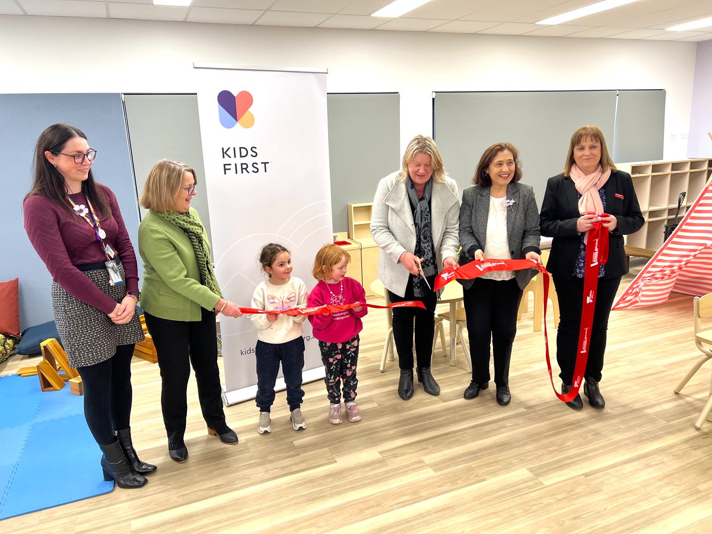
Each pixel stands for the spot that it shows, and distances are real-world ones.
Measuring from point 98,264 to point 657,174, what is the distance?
6.71 meters

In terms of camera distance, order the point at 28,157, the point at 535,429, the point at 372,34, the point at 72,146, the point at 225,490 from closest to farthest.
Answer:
the point at 72,146 → the point at 225,490 → the point at 535,429 → the point at 28,157 → the point at 372,34

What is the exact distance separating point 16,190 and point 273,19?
2.91 meters

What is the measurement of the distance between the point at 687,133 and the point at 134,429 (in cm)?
859

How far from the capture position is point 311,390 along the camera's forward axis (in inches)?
141

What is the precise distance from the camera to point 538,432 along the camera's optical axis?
292 centimetres

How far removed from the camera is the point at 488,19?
17.6 feet

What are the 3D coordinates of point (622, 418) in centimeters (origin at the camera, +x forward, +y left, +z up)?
(305, -164, -93)

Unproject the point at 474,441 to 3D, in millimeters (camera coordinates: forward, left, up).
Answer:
(2852, -683, -1008)

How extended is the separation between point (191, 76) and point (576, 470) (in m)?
4.72

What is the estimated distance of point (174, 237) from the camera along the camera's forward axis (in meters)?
2.41

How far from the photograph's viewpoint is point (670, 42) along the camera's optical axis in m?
7.29

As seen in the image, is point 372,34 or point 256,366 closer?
point 256,366

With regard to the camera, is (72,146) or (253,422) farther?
(253,422)

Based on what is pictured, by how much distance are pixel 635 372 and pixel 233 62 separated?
4648 millimetres

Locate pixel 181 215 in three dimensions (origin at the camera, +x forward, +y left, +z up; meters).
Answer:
(2.47, 0.87, 0.26)

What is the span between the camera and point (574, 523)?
86.8 inches

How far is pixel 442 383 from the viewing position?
3598 millimetres

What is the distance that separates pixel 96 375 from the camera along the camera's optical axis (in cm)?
227

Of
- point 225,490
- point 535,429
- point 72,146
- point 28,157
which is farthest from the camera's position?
point 28,157

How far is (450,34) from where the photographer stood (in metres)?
5.98

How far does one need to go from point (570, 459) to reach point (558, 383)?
97 cm

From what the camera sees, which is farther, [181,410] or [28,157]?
[28,157]
